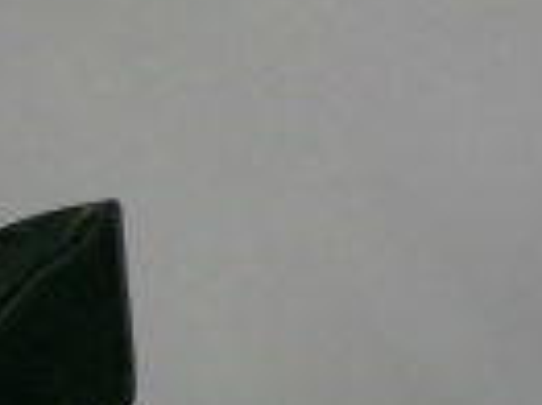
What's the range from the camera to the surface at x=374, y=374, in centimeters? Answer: It's 21.1 centimeters away.
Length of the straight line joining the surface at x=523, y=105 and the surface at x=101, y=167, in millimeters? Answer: ~128 millimeters
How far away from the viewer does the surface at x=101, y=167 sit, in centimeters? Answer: Roughly 28.6 centimeters from the viewpoint.
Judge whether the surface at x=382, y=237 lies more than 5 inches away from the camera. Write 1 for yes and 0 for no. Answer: 1
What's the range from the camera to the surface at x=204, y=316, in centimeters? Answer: About 23.6 centimeters.
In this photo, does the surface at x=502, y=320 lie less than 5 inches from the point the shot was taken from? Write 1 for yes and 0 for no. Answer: 0
